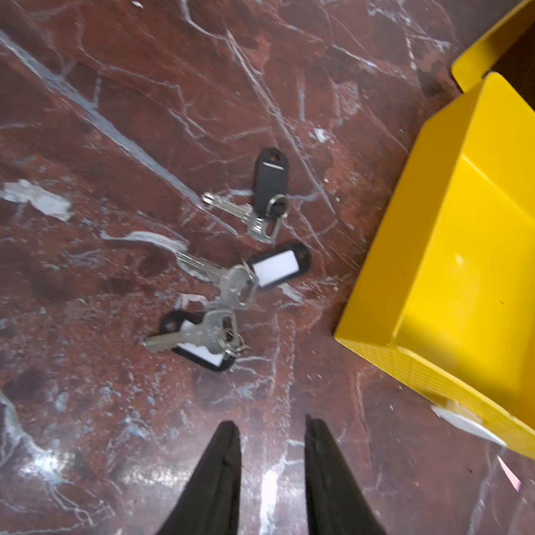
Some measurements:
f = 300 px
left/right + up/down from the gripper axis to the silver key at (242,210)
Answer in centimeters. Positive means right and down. (-2, -3)
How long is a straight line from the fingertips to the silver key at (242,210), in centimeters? 13
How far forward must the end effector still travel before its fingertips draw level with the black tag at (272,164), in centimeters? 15
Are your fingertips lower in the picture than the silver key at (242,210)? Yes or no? Yes.
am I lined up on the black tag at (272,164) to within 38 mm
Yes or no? No.
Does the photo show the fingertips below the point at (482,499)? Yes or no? No.
